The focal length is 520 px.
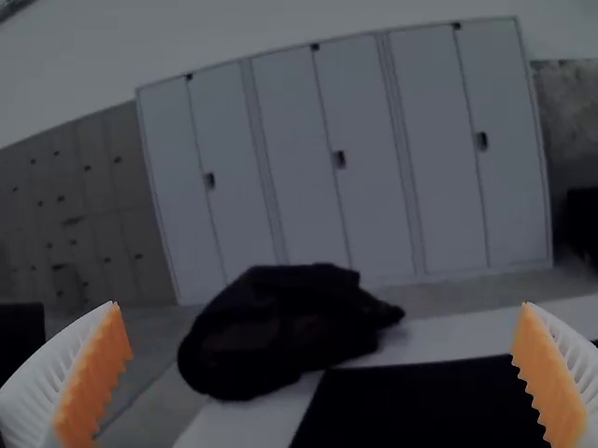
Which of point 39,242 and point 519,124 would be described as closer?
point 519,124

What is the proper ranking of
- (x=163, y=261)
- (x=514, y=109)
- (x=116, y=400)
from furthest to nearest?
1. (x=163, y=261)
2. (x=514, y=109)
3. (x=116, y=400)

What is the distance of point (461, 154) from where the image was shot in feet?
10.694

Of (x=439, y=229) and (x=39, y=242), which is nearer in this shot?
(x=439, y=229)

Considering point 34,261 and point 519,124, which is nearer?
point 519,124

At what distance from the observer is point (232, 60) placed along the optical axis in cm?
341.1

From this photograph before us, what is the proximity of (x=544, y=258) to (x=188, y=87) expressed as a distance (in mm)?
2824

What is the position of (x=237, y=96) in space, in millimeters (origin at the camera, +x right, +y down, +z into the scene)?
(-619, -959, 3464)

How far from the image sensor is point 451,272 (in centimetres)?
346.9

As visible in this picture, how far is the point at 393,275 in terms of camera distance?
3569 millimetres

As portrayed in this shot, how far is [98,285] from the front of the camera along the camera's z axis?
4.208 m

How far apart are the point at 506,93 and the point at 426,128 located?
60.5 centimetres

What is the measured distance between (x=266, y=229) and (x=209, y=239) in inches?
18.28

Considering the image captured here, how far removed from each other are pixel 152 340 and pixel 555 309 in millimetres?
2953

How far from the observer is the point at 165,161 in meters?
3.698

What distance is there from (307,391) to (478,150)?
2.676 meters

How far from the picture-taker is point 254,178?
3.590 m

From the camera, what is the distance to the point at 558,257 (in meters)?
3.491

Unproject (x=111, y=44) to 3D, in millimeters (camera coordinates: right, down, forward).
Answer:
(-1774, -1564, 3645)

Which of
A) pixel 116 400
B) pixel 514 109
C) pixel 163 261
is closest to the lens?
pixel 116 400

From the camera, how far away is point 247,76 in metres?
3.419

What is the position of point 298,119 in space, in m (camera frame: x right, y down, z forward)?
(-0.187, -0.775, 3.427)

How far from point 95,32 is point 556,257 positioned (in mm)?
4147
